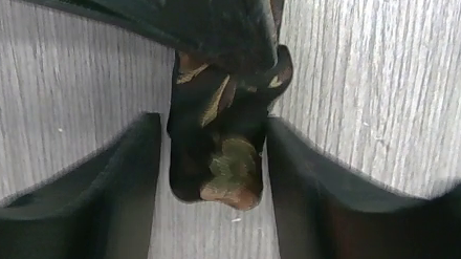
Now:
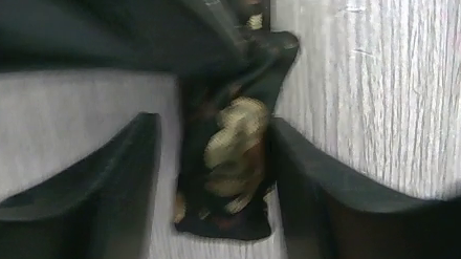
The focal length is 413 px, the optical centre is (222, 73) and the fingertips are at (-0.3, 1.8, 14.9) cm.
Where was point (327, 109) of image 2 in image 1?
[338, 54]
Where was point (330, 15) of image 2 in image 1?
out of view
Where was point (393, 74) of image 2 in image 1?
[407, 25]
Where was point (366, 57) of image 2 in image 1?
[383, 4]
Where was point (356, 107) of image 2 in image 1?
[367, 55]
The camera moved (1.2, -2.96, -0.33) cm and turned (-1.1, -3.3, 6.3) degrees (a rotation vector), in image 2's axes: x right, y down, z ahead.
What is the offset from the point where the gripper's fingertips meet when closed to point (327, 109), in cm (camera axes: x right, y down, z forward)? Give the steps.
Same point in image 1: (338, 54)
Lens distortion: small
With the camera's turn undone = (338, 54) rotated by (1.1, 3.3, -6.3) degrees = (361, 31)
Shift in y = 31 - 109 = -78 px
Pixels from centre = 31 - 73 = -42 px
Depth = (focal length * move down - pixels from centre * move ahead) / shift = (413 * (-2.96) - (-42) * (-0.33)) / (-78) = (-1222.48 - 13.86) / (-78) = -1236.34 / (-78) = 15.9 cm
Right of the camera = (x - centre x) * depth / focal length = (327 - 222) * 15.9 / 413 = 4.0 cm
Down from the camera = (y - centre y) * depth / focal length = (109 - 73) * 15.9 / 413 = 1.4 cm
Offset = (right, down, depth) - fingertips = (4.0, 1.4, 15.9) - (-0.3, 1.8, 14.9) = (4.3, -0.4, 1.0) cm
Between the fingers? maybe
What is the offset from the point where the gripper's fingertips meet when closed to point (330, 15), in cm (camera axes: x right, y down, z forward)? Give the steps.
Same point in image 1: out of view, so can't triangulate
Estimated depth ~ 14.9 cm
Right of the camera = (x - centre x) * depth / focal length = (330 - 222) * 14.9 / 413 = 3.9 cm
Down from the camera = (y - centre y) * depth / focal length = (15 - 73) * 14.9 / 413 = -2.1 cm
Offset = (right, down, depth) - fingertips = (3.9, -2.1, 14.9) - (-0.3, 1.8, 14.9) = (4.2, -3.9, 0.0) cm
Between the fingers? no
